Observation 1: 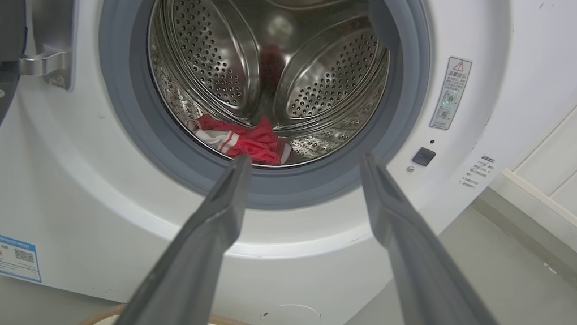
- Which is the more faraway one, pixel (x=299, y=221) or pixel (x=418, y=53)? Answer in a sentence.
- When pixel (x=299, y=221) and pixel (x=418, y=53) are compared by camera distance, the farther is pixel (x=299, y=221).
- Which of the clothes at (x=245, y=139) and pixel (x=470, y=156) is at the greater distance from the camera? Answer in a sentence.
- Comparing the clothes at (x=245, y=139) with pixel (x=470, y=156), the object at greater depth is the clothes at (x=245, y=139).
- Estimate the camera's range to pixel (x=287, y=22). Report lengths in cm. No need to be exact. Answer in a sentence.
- Seen from the camera, pixel (x=287, y=22) lies at a depth of 60 cm.
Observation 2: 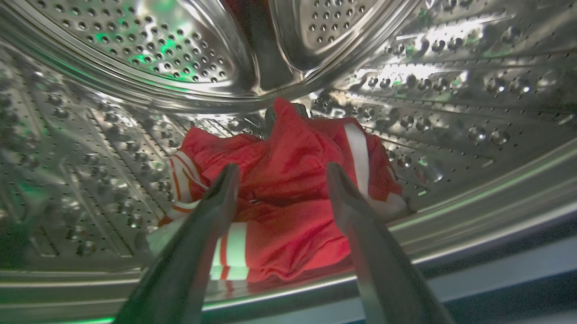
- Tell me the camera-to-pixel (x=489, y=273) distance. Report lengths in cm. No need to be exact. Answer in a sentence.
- Relative to the camera, pixel (x=489, y=273) sits at a depth of 10 cm.
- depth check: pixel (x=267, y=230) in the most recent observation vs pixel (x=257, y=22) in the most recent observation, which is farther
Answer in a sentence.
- Out of pixel (x=267, y=230) in the most recent observation and pixel (x=257, y=22) in the most recent observation, the one further from the camera is pixel (x=257, y=22) in the most recent observation.
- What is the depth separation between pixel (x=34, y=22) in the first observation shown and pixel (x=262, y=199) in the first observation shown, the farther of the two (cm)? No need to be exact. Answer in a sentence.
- The front-to-back separation from pixel (x=34, y=22) in the first observation shown back to pixel (x=262, y=199) in the first observation shown is 13 cm.
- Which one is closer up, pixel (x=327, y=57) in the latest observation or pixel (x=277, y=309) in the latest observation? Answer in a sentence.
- Of pixel (x=327, y=57) in the latest observation and pixel (x=277, y=309) in the latest observation, the shallower in depth is pixel (x=277, y=309) in the latest observation.
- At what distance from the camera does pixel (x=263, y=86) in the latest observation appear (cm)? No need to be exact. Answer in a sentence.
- The range from the camera to pixel (x=263, y=86) in the latest observation is 36 cm.
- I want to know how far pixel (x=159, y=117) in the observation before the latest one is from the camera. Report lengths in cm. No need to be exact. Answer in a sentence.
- The distance between the lens and pixel (x=159, y=117) in the observation before the latest one is 37 cm.
